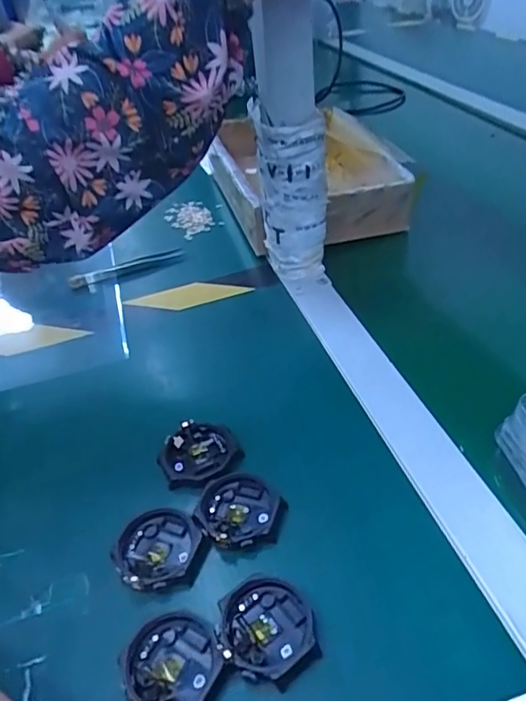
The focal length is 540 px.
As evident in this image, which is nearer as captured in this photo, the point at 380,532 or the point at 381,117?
the point at 380,532

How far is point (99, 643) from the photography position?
294mm

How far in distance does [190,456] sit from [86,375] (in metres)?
0.159

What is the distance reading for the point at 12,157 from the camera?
13.07 inches

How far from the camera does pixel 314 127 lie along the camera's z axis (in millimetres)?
438

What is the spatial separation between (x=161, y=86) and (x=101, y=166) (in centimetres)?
6.5

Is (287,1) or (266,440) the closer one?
(287,1)

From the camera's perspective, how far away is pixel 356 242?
0.587 m

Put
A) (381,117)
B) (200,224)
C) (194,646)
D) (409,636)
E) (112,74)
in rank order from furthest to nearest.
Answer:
(381,117)
(200,224)
(409,636)
(112,74)
(194,646)

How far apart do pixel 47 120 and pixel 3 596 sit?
11.47 inches

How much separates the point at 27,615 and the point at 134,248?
16.03 inches

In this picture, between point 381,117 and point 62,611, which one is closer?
point 62,611

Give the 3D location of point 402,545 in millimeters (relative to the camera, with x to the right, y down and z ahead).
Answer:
(153, 216, 595)

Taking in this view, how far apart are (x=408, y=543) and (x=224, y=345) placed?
29.7cm

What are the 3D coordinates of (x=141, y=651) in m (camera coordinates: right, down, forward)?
(-0.064, 0.158, 0.283)

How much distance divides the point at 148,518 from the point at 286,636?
11.2 centimetres

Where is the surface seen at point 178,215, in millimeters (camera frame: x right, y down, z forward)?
(-107, -171, 684)

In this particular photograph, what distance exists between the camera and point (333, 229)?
22.20 inches

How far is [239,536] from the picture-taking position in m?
0.325

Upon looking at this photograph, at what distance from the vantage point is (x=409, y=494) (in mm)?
599

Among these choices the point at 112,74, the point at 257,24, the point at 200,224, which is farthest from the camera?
the point at 200,224

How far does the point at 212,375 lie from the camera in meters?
0.588

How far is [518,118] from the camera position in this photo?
78.8 cm
